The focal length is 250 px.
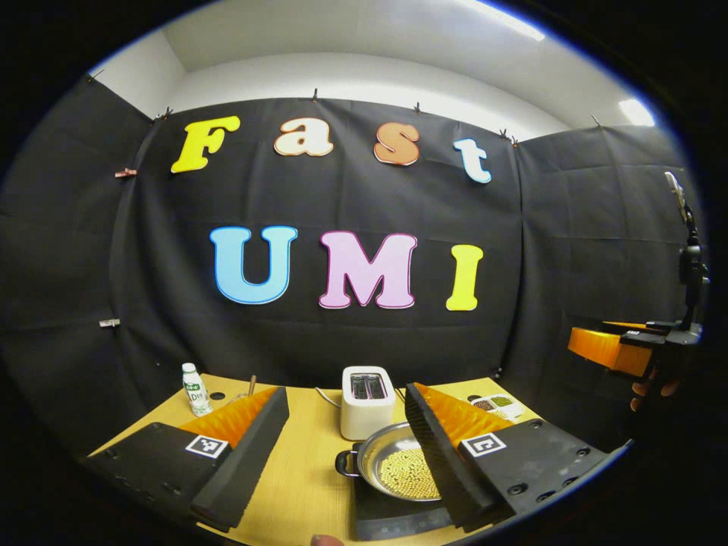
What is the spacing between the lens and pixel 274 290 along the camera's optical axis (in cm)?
85.7

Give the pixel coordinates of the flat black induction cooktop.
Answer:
[390, 518]

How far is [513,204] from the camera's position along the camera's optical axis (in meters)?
1.03

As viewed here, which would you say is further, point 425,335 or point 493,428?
point 425,335

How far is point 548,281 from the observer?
919 mm

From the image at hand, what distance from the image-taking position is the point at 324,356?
2.968ft

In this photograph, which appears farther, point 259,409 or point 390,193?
point 390,193

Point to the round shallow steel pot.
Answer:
(400, 463)

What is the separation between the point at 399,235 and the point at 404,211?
10.9 cm

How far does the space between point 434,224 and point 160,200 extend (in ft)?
3.83

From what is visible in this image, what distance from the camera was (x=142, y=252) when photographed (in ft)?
2.33

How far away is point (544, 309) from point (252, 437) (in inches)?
49.24

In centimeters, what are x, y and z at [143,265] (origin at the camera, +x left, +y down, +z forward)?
(91.6, -4.6, 71.5)

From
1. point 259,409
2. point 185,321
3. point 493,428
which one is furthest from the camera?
point 185,321

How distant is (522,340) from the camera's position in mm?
995

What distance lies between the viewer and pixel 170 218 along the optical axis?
2.437ft

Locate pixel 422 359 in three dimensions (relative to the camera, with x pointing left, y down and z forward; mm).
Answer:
(-256, 416, 976)

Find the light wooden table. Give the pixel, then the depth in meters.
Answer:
[307,453], 0.429 meters

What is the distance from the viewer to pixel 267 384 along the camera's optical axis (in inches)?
33.87

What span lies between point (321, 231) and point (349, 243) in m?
0.11
